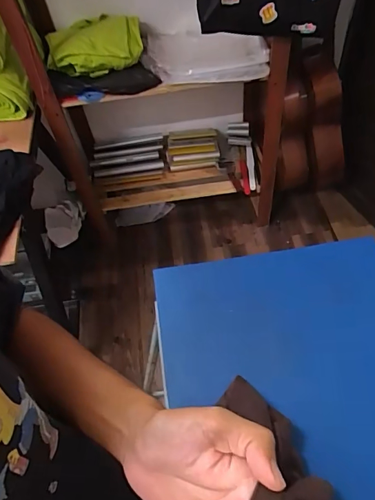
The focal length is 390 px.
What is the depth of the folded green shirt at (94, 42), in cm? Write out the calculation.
Edges: (47, 58), (141, 35)
Actual size ~ 32.0 cm
Apparent size = sqrt((141 - 47)**2 + (58 - 35)**2) = 97 px
Distance = focal length * actual size / apparent size = 390 * 32.0 / 97 = 128.7 cm
